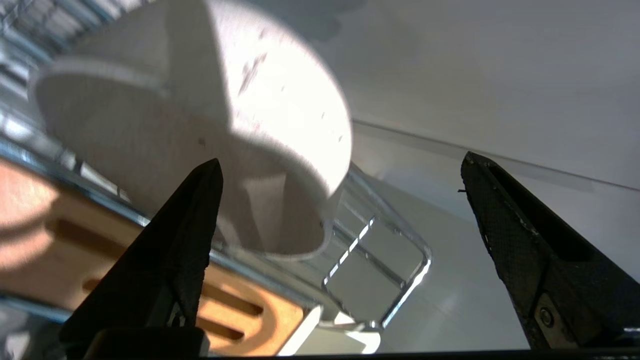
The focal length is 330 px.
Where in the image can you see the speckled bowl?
(200, 124)

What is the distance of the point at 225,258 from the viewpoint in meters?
0.162

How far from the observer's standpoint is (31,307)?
0.125 meters
